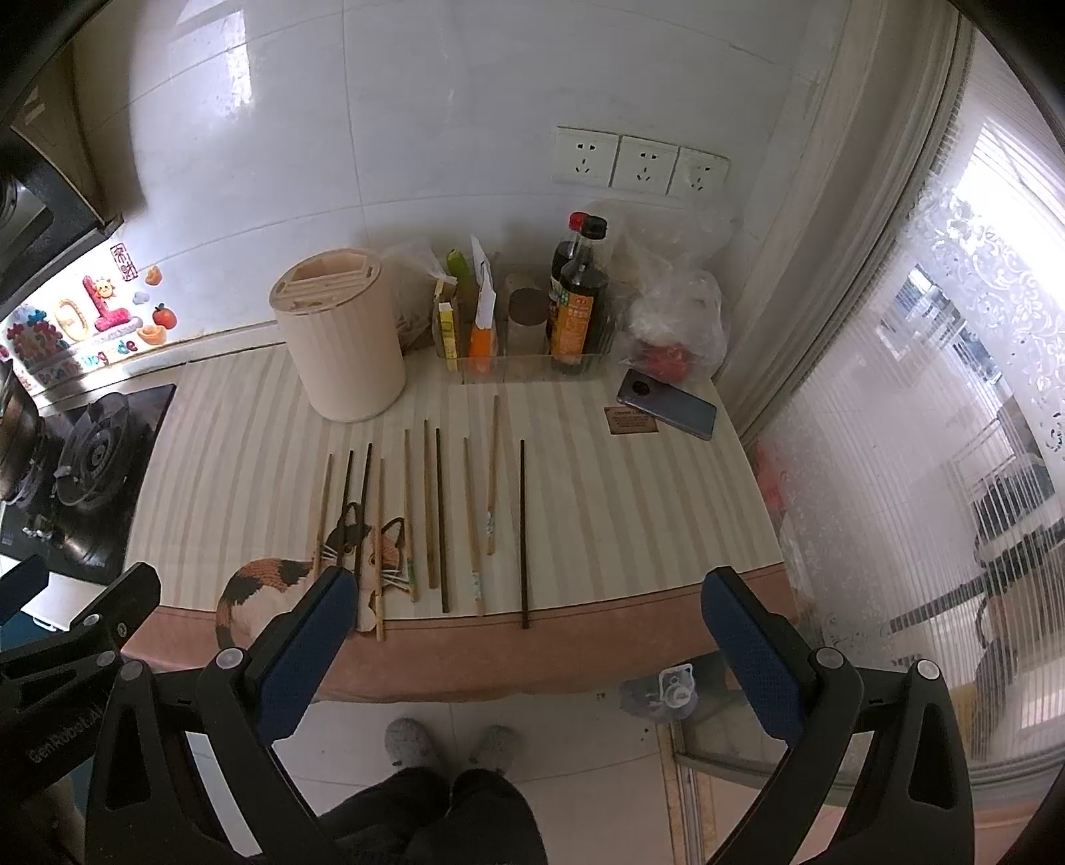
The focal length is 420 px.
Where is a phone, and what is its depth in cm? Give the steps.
Position in the image: (641, 392)
Endpoints: (621, 384), (714, 424)
Size in the image = √((714 − 621)² + (424 − 384)²) = 101 px
Physical size ≈ 16.8 cm
Distance = focal length × physical size / size in the image = 420 × 16.8 / 101 = 69.9 cm
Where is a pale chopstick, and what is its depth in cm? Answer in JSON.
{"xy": [408, 527], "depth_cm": 50.4}
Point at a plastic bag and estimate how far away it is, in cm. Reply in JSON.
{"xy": [659, 253], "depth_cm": 61.5}
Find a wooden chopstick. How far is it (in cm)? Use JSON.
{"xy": [467, 464], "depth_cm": 56.5}
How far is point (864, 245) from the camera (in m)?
0.434
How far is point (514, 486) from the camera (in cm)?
55.2
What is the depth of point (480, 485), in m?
0.550
